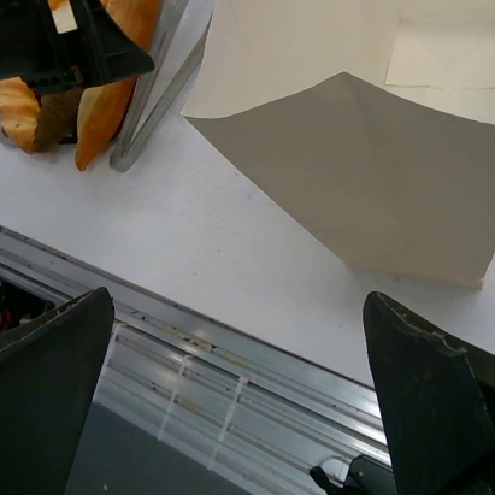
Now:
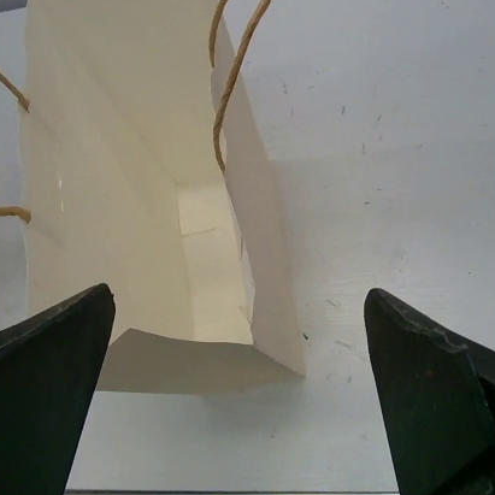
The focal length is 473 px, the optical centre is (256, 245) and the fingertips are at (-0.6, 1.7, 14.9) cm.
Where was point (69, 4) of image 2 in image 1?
out of view
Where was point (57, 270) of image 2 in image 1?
[256, 5]
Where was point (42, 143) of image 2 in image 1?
out of view
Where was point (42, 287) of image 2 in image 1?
[235, 10]
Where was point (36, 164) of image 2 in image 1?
out of view
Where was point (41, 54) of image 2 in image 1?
out of view
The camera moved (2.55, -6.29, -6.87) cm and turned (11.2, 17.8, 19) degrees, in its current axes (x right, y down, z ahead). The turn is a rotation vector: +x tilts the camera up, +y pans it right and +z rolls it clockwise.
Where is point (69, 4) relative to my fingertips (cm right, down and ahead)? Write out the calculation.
Same point in image 1: out of view, so can't triangulate
Depth ≈ 31.3 cm
Right of the camera ≈ -12.6 cm
Down from the camera ≈ -16.2 cm
From the fingertips = (right, down, depth) - fingertips = (-12.6, -16.2, 31.3) - (-0.6, 1.7, 14.9) = (-12.0, -17.9, 16.4) cm
If I closed now, would that point be between the fingertips? no
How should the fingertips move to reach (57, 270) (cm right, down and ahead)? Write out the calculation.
Same point in image 1: (256, 5)
Lens distortion: small
With the camera's turn undone = (256, 5) rotated by (-11.2, -17.8, -19) degrees = (47, 135)
Disparity in y = 135 - 270 = -135 px
Pixels from centre = 135 - 245 = -110 px
Depth = (focal length × move down - pixels from centre × move ahead) / disparity = (473 × (-6.29) - (-110) × (-6.87)) / (-135) = (-2975.17 - 755.7) / (-135) = -3730.87 / (-135) = 27.6 cm
Right of the camera ≈ -11.8 cm
Down from the camera ≈ 1.4 cm
From the fingertips = (right, down, depth) - fingertips = (-11.8, 1.4, 27.6) - (-0.6, 1.7, 14.9) = (-11.2, -0.3, 12.7) cm
If I closed now, would that point be between the fingertips? no
